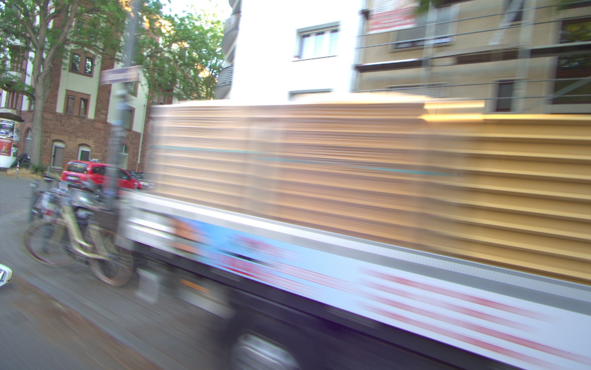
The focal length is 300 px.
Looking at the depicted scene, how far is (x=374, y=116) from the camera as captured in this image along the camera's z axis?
1741 mm

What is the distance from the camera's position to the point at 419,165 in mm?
1615

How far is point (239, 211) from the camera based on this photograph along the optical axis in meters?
2.30

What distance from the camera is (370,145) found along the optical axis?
173 cm

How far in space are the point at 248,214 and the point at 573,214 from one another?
71.1 inches

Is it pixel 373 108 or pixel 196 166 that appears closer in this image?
pixel 373 108

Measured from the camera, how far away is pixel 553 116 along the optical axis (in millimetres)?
1306

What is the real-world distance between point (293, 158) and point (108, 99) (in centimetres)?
3417

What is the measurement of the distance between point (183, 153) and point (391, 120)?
173 centimetres

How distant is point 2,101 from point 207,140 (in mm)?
45014

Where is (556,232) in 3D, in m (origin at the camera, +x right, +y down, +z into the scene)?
(1.12, 0.16, 1.31)

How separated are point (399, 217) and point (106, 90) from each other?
35.0 meters

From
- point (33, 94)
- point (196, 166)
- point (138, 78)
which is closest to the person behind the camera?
point (196, 166)

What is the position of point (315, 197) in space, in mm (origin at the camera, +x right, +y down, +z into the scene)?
(120, 28, 1923)

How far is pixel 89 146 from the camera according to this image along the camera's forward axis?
29773mm

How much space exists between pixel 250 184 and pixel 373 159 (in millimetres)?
935

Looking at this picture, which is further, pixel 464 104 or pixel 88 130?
pixel 88 130

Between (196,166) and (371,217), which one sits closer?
(371,217)

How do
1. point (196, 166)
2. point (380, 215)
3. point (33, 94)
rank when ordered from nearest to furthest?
point (380, 215) → point (196, 166) → point (33, 94)

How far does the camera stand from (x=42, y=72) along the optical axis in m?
20.7

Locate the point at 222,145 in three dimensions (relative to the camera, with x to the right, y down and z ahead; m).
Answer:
(-0.59, -0.36, 2.39)

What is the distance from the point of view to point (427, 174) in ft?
5.24

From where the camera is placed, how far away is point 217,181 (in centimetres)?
236
